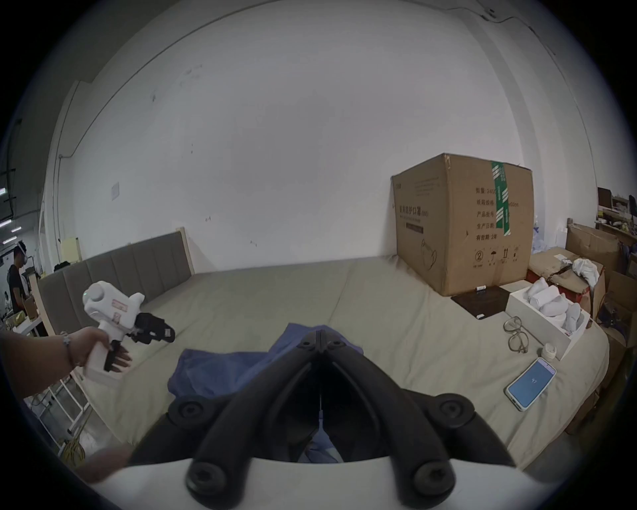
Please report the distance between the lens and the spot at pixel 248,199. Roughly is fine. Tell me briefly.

The spot at pixel 248,199 sits about 114 cm away.

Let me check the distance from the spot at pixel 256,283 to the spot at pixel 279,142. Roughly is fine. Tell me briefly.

About 87 cm, straight-line.

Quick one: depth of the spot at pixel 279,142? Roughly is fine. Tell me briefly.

Looks like 104 cm.

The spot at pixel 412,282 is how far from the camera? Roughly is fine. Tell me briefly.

Around 72 cm.

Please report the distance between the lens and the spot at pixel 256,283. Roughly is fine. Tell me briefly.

About 94 cm from the camera.

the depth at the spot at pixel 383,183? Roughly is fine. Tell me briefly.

I'd estimate 106 cm.

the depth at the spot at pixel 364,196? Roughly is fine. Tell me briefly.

Close to 109 cm.

